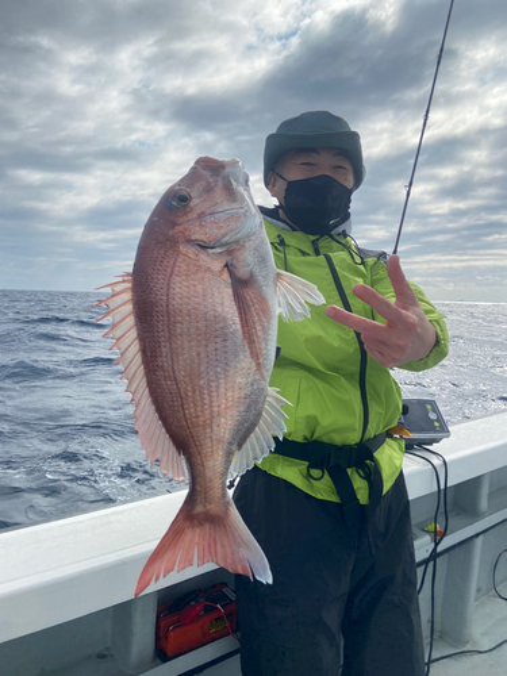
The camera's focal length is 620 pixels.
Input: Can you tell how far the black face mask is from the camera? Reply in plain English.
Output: Roughly 1.43 m.
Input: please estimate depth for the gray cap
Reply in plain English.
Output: Somewhere near 1.41 m.
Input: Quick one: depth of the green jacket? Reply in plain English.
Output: About 1.32 m.
